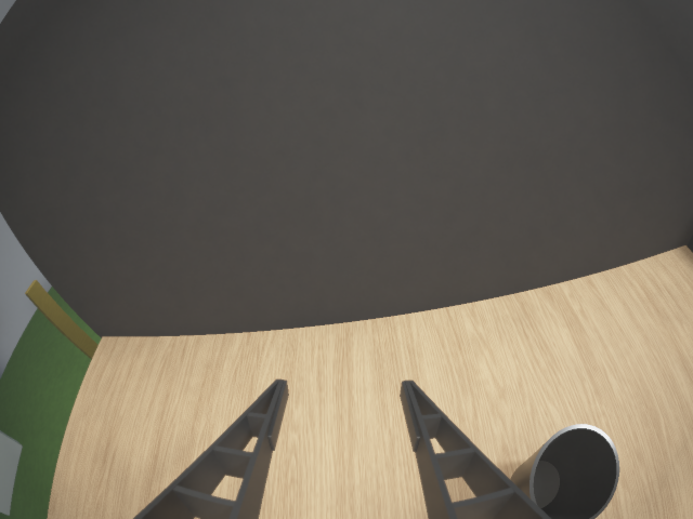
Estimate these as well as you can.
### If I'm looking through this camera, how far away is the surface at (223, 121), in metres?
0.174 metres or so.

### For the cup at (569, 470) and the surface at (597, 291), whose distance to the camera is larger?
The surface at (597, 291), it's more distant.

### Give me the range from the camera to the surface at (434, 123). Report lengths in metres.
Maybe 0.180 metres.

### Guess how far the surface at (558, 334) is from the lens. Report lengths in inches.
10.0 inches.

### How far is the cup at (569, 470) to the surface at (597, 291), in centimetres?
Close to 24.7 centimetres.

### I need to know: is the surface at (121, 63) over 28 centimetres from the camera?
No.

